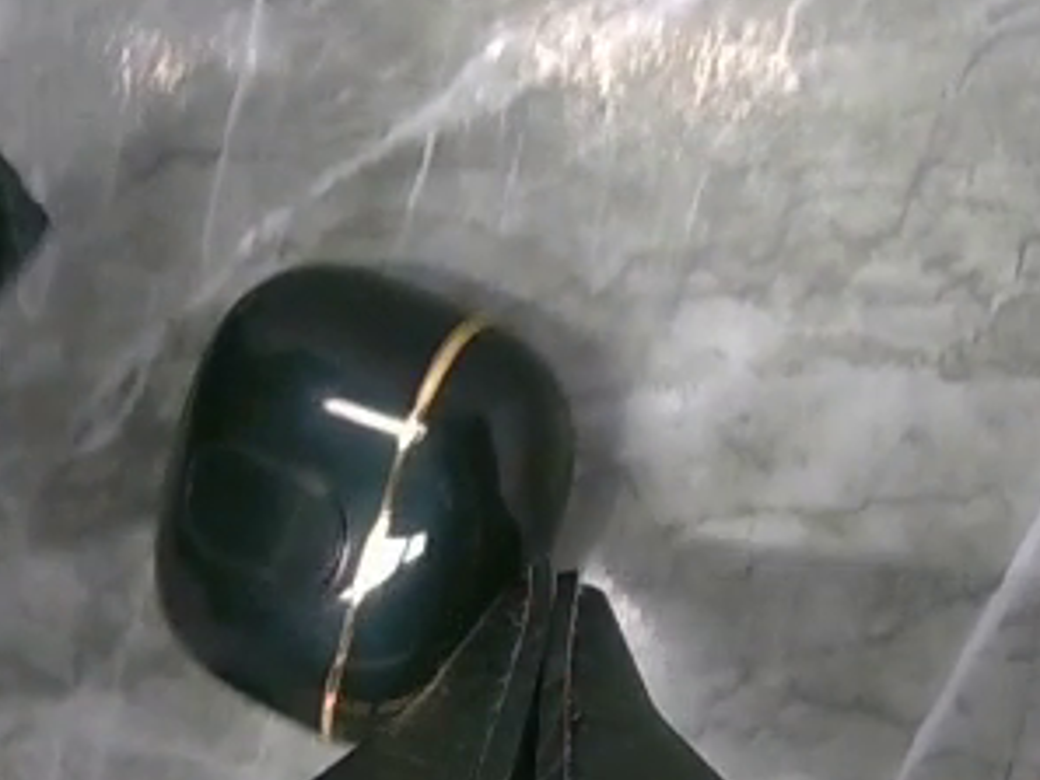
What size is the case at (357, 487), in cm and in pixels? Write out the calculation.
True size ≈ 4.9 cm
Edge pixels: (249, 694), (454, 304)
Size in pixels = √((454 − 249)² + (694 − 304)²) = 441 px
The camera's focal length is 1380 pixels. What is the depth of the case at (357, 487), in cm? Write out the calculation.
Depth = focal length × true size / size in pixels = 1380 × 4.9 / 441 = 15.3 cm
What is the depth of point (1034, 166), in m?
0.14
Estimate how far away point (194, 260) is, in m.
0.17
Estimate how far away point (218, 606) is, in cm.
15.2
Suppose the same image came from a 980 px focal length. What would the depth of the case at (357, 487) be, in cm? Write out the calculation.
Depth = focal length × true size / size in pixels = 980 × 4.9 / 441 = 10.9 cm
